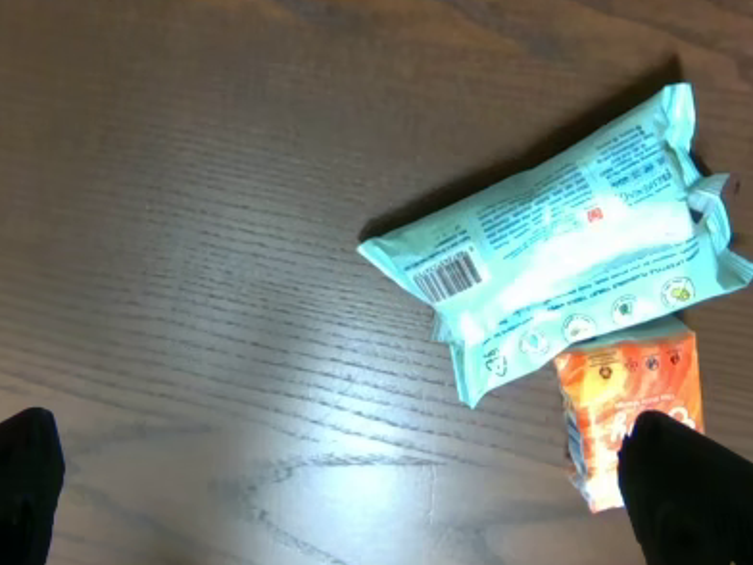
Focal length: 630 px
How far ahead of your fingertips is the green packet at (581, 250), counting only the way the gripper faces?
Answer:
Roughly 13.1 cm.
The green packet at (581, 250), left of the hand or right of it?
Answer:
Right.
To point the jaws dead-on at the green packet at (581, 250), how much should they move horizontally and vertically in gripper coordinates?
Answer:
9.1 cm to the right / 3.7 cm down.
